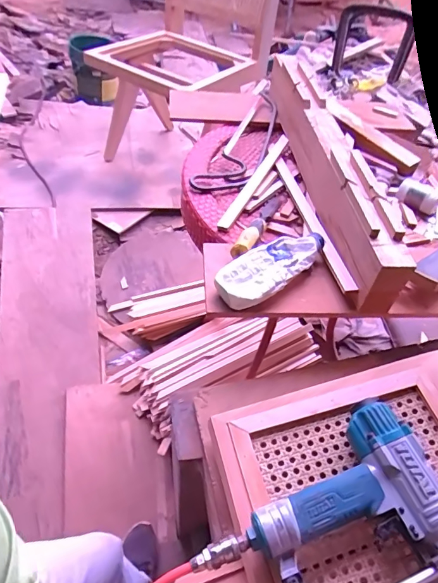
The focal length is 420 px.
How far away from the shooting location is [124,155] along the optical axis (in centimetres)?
192.0

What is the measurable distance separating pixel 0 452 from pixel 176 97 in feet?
3.661

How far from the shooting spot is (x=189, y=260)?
163.5 centimetres

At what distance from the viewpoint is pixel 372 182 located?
2.241 ft

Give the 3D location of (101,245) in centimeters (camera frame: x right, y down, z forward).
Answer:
(-47.0, -18.6, 168.5)

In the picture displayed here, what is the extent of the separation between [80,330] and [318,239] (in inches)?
39.59

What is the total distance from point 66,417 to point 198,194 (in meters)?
0.832

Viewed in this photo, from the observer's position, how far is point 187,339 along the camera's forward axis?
1.385 m

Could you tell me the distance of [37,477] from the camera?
1170 mm

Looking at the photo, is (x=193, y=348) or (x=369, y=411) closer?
(x=369, y=411)

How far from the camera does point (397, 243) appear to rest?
592mm

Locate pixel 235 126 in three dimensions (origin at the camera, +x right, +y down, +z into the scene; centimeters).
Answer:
(3.9, -39.5, 100.9)

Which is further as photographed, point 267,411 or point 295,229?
point 295,229

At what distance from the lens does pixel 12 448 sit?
3.978ft

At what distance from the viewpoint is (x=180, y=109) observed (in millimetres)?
1169

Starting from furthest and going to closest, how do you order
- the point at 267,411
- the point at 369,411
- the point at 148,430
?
the point at 148,430
the point at 267,411
the point at 369,411

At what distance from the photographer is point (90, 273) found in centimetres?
156.5

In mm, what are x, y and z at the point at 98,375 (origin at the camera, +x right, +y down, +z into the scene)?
(-390, 271, 1363)

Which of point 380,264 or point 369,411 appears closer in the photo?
point 369,411

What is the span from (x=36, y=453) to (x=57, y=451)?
58mm

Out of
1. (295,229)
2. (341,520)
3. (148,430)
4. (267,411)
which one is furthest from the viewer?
(148,430)

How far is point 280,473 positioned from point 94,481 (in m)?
0.867

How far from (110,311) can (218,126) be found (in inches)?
30.12
